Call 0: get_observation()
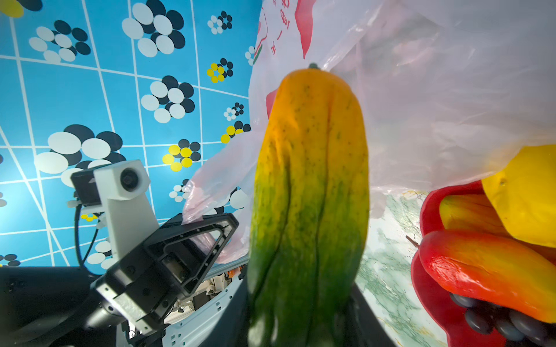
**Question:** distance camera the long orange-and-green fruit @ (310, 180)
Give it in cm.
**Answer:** The camera depth at the long orange-and-green fruit @ (310, 180) is 6.4 centimeters.

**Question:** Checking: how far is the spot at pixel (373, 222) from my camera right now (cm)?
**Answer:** From the lens, the spot at pixel (373, 222) is about 31.2 centimeters away.

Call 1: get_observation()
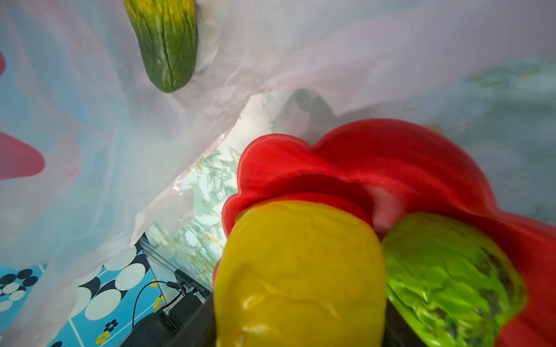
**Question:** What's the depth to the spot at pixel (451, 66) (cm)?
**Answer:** Seen from the camera, the spot at pixel (451, 66) lies at a depth of 11.0 centimeters.

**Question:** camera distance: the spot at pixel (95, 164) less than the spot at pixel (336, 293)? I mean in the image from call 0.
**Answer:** Nope.

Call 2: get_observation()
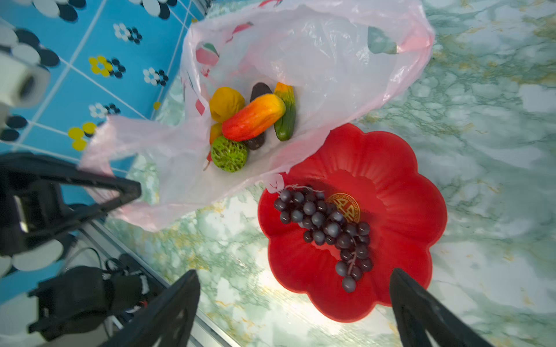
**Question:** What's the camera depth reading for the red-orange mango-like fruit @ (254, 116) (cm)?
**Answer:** The camera sees the red-orange mango-like fruit @ (254, 116) at a depth of 33.8 centimeters.

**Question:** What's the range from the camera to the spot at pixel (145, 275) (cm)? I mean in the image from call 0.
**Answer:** Relative to the camera, the spot at pixel (145, 275) sits at a depth of 17.3 centimeters.

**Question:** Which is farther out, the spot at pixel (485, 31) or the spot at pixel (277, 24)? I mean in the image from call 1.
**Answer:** As for the spot at pixel (485, 31) and the spot at pixel (277, 24), the farther away is the spot at pixel (277, 24).

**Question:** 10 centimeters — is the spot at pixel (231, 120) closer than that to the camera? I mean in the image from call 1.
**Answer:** Nope.

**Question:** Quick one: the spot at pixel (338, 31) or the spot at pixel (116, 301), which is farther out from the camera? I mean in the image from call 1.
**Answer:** When the spot at pixel (116, 301) and the spot at pixel (338, 31) are compared by camera distance, the farther is the spot at pixel (116, 301).

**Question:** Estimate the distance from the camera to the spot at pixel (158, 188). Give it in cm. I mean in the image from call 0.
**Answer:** The picture puts the spot at pixel (158, 188) at a depth of 54.8 centimeters.

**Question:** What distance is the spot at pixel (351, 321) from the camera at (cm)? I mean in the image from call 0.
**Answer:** The spot at pixel (351, 321) is at a depth of 6.5 centimeters.

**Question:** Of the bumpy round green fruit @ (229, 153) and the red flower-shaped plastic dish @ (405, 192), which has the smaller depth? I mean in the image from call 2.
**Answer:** In the comparison between the bumpy round green fruit @ (229, 153) and the red flower-shaped plastic dish @ (405, 192), the closer to the camera is the red flower-shaped plastic dish.

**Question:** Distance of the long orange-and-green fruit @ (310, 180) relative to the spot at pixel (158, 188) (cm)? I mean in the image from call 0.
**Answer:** The spot at pixel (158, 188) and the long orange-and-green fruit @ (310, 180) are 61.5 centimeters apart.

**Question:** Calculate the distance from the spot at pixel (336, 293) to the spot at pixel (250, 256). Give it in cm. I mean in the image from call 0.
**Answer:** Between the spot at pixel (336, 293) and the spot at pixel (250, 256), the distance is 3.0 centimeters.

